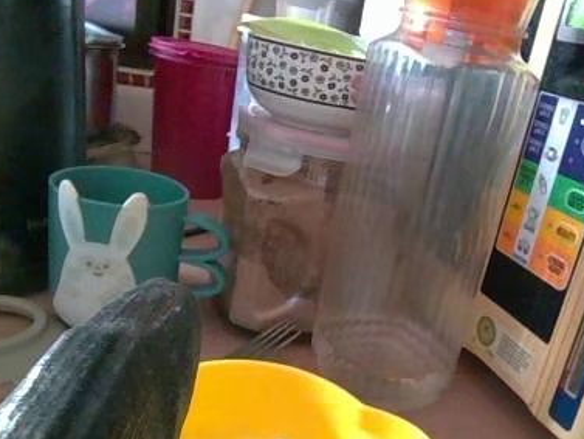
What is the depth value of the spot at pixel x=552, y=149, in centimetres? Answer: Approximately 34.9 centimetres.
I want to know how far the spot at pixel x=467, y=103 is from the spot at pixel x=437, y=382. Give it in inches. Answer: Roughly 6.6 inches.
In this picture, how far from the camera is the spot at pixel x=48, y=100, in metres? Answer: Looks like 0.421 metres.
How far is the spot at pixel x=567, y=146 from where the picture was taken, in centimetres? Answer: About 33.8 centimetres from the camera.
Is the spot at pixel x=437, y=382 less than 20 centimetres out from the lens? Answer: No
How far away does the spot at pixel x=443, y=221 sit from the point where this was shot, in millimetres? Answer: Close to 335 millimetres.
